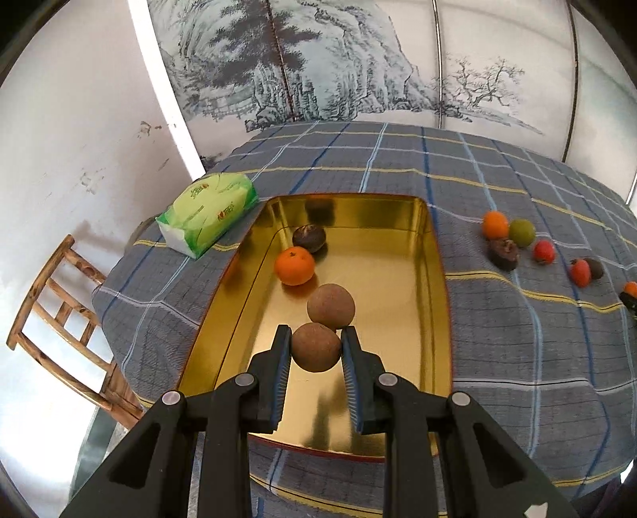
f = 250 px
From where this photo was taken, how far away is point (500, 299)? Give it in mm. Roughly 186 mm.
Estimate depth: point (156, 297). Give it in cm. I'd say 25.7 cm.
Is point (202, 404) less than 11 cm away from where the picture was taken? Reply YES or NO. YES
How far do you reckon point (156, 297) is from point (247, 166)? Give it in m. approx 0.343 m
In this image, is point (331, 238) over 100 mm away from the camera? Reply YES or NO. YES
